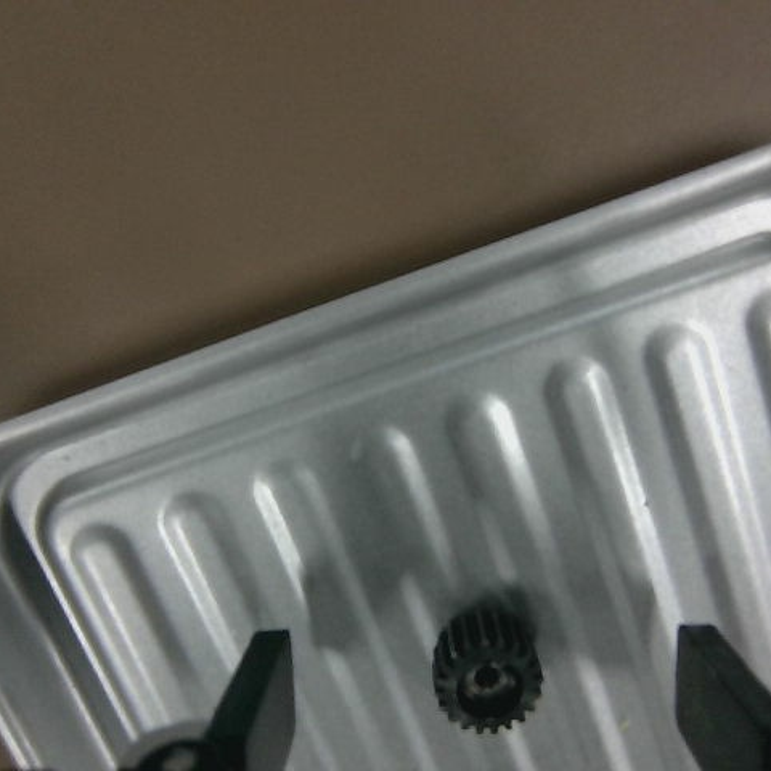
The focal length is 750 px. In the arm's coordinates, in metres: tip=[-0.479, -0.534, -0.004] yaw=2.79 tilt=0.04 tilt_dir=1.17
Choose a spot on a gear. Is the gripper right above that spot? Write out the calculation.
Gear: at (489, 675)
Spot straight below the gripper: (480, 654)
Error right in the picture ≈ 0.002 m
Error up in the picture ≈ -0.002 m
Picture right, in the arm's axes = (cos(yaw), sin(yaw)) = (cos(2.79), sin(2.79)) = (-0.939, 0.344)
Picture up, in the arm's axes = (-sin(yaw), cos(yaw)) = (-0.344, -0.939)
Move = error right · picture right + error up · picture up = 0.002 · (-0.939, 0.344) + (-0.002) · (-0.344, -0.939) = (-0.001, 0.003) m
Goal = tip + move = (-0.479, -0.534) + (-0.001, 0.003) = (-0.480, -0.531) m
Length of the move = √((-0.001)² + 0.003²) = 0.003 m
Lined up (within 0.02 m)? 0.003 < 0.02, so yes
